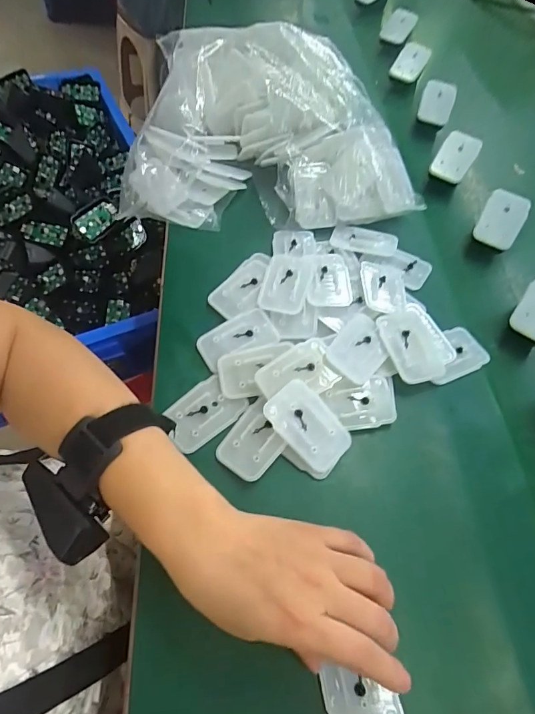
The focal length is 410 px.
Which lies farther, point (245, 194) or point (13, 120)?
point (13, 120)

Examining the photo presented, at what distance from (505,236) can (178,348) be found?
0.355m

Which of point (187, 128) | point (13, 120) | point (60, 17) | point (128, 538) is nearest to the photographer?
point (128, 538)

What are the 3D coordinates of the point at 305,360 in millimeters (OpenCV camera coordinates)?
(32, 3, 343)

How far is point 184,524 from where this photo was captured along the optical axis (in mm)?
229

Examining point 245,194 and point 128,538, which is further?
point 245,194

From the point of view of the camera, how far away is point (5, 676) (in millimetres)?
235

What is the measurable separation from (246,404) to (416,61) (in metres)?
0.561

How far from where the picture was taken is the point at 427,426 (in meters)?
0.338

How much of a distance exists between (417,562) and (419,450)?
84 millimetres

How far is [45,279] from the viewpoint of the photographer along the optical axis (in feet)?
1.803

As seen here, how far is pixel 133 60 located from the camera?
49.57 inches

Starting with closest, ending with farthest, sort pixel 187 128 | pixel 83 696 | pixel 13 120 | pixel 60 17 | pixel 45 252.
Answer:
pixel 83 696 → pixel 187 128 → pixel 45 252 → pixel 13 120 → pixel 60 17

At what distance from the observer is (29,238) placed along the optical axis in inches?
22.60

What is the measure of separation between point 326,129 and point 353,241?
0.401ft

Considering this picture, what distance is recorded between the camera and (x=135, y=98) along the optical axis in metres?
1.436

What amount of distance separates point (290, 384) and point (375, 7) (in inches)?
28.79

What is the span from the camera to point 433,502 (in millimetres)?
313

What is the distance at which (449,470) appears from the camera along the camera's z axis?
0.323 metres

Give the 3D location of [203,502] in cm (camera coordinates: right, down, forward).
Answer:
(-3.9, 8.8, 24.1)

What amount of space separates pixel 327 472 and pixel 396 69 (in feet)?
1.905

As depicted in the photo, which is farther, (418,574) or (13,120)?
(13,120)

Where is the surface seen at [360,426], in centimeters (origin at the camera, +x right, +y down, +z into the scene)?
(7.5, 5.7, 32.8)
